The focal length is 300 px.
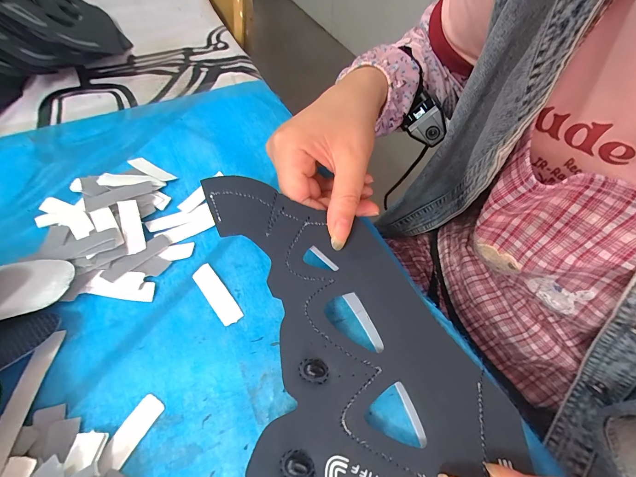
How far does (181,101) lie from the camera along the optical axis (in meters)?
0.317

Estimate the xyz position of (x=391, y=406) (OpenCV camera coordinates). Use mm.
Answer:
(39, 90, 163)

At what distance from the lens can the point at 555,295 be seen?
0.710 ft

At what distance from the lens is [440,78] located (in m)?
0.299

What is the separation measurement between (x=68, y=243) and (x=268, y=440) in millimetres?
185

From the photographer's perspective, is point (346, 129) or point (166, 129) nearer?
point (346, 129)

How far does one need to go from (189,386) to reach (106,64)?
35.0 cm

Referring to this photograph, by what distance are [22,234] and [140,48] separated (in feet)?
0.837

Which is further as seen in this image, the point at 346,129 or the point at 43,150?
the point at 43,150

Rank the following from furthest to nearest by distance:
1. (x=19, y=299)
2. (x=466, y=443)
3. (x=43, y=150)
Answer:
(x=43, y=150)
(x=19, y=299)
(x=466, y=443)

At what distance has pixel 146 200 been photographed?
23.5 centimetres

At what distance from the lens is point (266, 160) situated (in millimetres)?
275

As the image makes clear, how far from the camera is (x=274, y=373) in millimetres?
170

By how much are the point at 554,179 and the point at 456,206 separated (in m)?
0.093

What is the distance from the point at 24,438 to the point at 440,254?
36.6cm

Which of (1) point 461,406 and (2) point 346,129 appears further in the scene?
(2) point 346,129

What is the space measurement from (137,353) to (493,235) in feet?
0.822

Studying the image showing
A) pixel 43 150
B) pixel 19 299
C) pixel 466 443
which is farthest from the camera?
pixel 43 150

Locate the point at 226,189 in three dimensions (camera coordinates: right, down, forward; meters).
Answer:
(-0.056, -0.030, 0.184)

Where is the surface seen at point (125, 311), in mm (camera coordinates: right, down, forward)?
(-120, 45, 190)

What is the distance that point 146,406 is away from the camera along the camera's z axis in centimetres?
16.1

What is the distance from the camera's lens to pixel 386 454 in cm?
14.4

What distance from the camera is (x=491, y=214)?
8.40 inches
